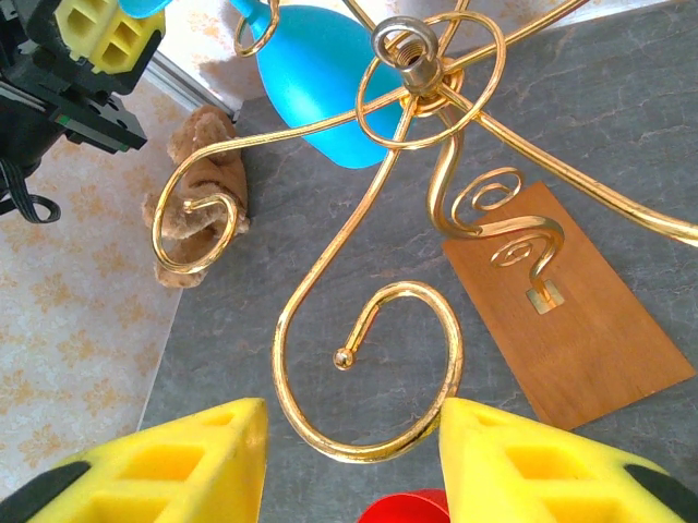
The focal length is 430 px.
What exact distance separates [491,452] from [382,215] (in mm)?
483

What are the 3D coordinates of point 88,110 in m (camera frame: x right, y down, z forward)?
(-0.132, -0.073, 0.210)

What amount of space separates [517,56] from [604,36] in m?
0.092

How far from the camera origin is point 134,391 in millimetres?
726

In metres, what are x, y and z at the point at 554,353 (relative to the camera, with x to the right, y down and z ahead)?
(0.176, 0.084, 0.371)

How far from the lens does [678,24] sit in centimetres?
42.6

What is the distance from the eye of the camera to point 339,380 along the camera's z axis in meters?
0.498

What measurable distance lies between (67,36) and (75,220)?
0.544 meters

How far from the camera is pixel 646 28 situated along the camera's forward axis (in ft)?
1.449

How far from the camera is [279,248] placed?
2.031ft

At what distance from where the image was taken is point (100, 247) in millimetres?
673

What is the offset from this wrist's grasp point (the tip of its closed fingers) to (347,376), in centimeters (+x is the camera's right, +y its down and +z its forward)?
(-0.7, 10.2, 40.1)

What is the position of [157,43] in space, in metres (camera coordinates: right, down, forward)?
(-0.101, -0.110, 0.217)

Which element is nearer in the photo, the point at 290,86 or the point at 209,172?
the point at 290,86

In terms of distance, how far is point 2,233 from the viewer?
56.7cm

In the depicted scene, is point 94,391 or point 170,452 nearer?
point 170,452

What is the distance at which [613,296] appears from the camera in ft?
1.185

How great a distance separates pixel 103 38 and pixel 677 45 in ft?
1.654

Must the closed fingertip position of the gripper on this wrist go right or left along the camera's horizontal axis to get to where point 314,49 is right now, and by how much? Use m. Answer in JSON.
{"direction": "left", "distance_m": 0.022}

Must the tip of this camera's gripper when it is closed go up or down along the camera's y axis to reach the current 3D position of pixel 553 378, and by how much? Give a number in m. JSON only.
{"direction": "down", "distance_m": 0.069}

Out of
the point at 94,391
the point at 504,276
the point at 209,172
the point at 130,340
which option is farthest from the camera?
the point at 130,340

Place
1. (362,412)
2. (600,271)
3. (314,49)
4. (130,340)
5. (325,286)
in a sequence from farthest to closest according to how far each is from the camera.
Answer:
(130,340)
(325,286)
(362,412)
(600,271)
(314,49)

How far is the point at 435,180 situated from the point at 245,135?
24.76 inches

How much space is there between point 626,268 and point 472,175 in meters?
0.188

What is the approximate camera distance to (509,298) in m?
0.406

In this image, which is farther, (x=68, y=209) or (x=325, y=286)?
(x=68, y=209)

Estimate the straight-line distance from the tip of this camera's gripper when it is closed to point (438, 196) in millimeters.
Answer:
133
